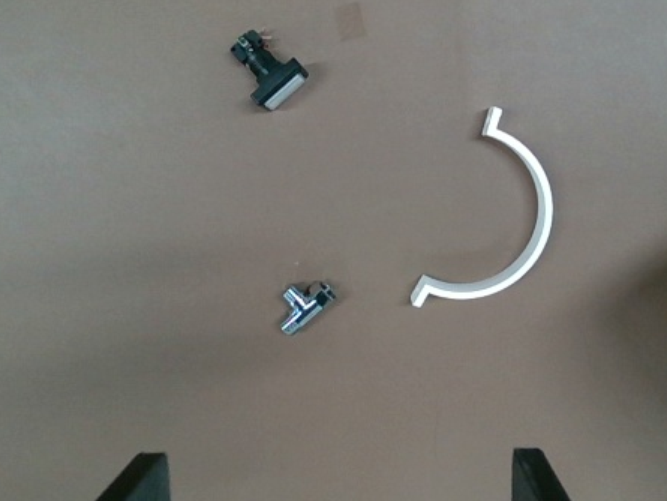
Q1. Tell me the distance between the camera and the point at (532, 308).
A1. 54.8 cm

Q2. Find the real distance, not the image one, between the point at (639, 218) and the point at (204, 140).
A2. 41.0 cm

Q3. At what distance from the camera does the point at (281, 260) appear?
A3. 55.2 cm

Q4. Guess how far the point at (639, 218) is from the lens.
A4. 52.4 cm

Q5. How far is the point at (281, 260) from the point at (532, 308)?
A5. 24.5 cm

